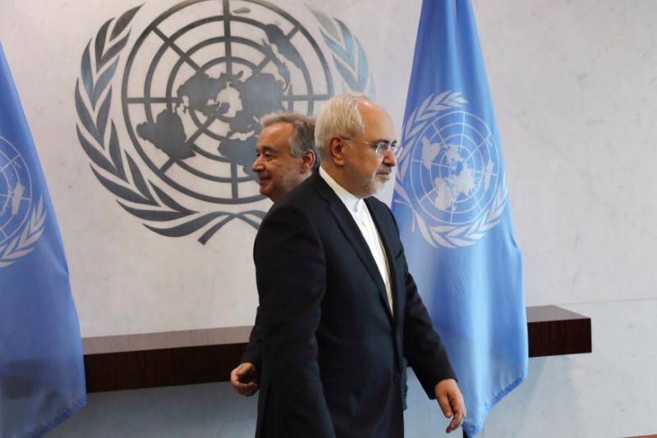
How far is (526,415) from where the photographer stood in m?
3.40

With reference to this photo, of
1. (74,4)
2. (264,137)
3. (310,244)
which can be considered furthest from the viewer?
(74,4)

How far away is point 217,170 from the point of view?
2.99 meters

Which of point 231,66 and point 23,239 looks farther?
point 231,66

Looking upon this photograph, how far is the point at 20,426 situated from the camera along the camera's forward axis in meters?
2.41

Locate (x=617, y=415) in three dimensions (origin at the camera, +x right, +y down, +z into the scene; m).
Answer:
(1.44, 0.98, 3.48)

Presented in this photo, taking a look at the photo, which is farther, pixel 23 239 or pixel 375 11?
pixel 375 11

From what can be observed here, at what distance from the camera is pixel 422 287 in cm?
276

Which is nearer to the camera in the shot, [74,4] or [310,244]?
[310,244]

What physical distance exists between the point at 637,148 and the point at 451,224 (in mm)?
1268

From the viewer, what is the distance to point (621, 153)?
133 inches

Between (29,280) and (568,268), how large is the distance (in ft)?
7.84

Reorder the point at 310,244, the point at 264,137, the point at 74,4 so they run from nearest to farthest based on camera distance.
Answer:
the point at 310,244
the point at 264,137
the point at 74,4

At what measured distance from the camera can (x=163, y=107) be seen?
2.92 meters

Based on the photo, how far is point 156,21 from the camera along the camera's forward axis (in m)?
2.91

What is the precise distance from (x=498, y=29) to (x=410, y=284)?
5.50ft

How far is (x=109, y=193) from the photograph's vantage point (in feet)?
9.57

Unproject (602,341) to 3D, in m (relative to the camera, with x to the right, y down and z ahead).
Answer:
(1.35, 0.60, 3.43)

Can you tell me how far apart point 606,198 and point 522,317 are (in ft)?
3.16

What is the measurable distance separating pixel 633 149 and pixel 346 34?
59.7 inches

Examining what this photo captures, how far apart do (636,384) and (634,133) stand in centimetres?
125

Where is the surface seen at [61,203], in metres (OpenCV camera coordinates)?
(-1.11, -0.06, 2.89)

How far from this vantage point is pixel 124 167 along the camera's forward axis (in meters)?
2.92
